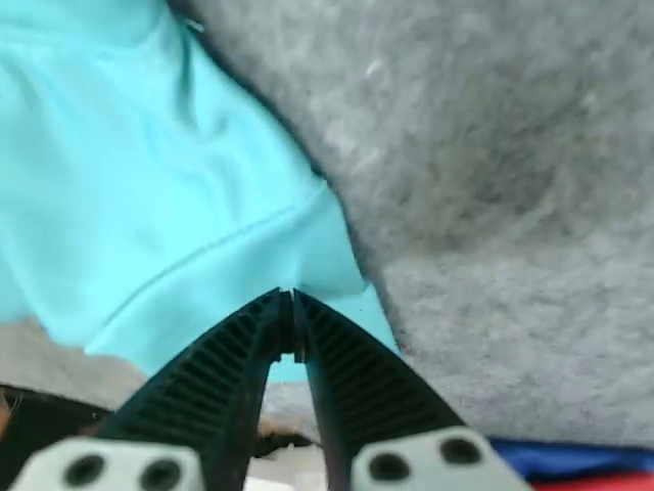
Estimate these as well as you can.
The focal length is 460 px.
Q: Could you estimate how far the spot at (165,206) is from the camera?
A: 0.124 m.
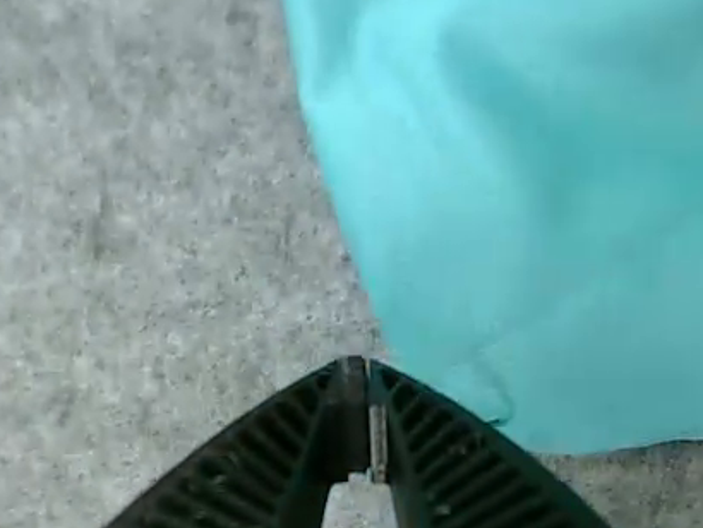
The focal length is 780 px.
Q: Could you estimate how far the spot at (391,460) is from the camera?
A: 0.111 m.
